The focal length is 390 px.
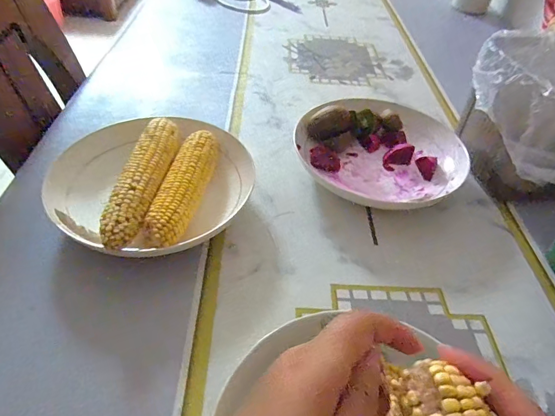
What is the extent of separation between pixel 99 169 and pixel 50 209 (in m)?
0.082

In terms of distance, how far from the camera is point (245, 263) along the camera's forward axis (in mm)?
386

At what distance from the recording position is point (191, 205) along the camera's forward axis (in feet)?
1.239

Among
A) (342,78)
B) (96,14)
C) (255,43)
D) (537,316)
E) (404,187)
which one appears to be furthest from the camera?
(96,14)

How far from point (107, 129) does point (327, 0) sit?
0.701 m

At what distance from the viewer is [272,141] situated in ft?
1.713

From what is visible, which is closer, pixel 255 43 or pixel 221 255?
pixel 221 255

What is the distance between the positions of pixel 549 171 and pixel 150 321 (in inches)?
15.85

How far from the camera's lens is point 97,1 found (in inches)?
95.44

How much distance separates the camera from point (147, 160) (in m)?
0.393

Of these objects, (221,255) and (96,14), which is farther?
(96,14)

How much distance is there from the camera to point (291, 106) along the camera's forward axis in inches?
23.32

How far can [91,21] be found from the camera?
2.453 metres

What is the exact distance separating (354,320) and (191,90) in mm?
504

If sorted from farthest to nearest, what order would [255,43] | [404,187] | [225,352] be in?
[255,43] → [404,187] → [225,352]

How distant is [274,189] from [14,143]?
0.338 m

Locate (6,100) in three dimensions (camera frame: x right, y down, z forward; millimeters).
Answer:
(-338, -134, 484)

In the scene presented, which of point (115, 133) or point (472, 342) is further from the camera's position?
point (115, 133)

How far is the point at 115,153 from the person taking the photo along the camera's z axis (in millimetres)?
462

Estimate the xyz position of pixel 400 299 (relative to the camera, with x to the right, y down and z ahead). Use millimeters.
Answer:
(115, 86, 365)

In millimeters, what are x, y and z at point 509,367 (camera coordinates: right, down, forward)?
(196, 135, 328)

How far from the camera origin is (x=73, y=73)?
24.96 inches

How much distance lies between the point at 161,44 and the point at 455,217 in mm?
613
